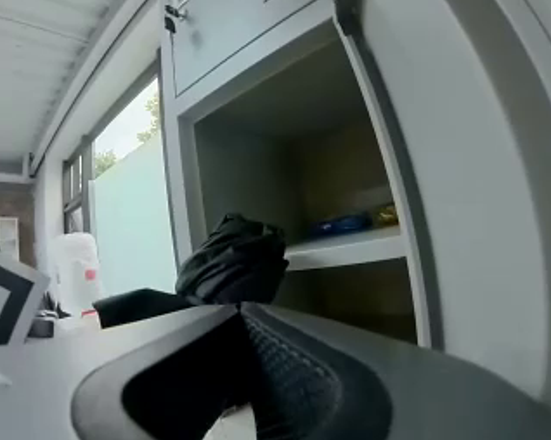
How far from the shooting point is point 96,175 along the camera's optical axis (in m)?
2.357

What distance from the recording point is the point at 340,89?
37.9 cm

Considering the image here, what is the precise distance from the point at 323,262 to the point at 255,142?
0.966ft

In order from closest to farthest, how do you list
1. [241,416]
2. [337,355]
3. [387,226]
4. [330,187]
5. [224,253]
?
[337,355]
[224,253]
[241,416]
[387,226]
[330,187]

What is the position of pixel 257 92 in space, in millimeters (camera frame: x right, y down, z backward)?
(-23, -179, -339)

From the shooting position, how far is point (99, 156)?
2313 millimetres

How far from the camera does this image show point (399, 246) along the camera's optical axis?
0.791ft

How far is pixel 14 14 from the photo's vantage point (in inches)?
35.62

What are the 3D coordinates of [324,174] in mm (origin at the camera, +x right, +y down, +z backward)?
(120, -109, -625)

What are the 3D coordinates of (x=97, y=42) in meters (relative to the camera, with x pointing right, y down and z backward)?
(-1.234, -1.228, -1.311)

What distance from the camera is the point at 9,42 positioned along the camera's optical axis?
1088 millimetres

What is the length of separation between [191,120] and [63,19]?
6.719 ft

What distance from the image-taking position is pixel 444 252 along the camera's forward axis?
167mm

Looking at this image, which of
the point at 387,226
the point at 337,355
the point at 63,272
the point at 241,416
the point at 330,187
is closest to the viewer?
the point at 337,355

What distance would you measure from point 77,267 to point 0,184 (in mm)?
3295

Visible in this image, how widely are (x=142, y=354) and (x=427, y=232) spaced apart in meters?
0.187

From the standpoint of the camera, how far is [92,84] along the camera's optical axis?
63.24 inches

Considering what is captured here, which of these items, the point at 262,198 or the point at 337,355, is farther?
the point at 262,198

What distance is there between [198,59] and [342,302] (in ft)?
1.915

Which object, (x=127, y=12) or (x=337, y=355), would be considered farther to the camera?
(x=127, y=12)

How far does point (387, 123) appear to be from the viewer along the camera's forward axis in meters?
0.186

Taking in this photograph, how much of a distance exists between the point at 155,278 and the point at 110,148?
141.3 centimetres

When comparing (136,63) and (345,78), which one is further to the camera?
(136,63)
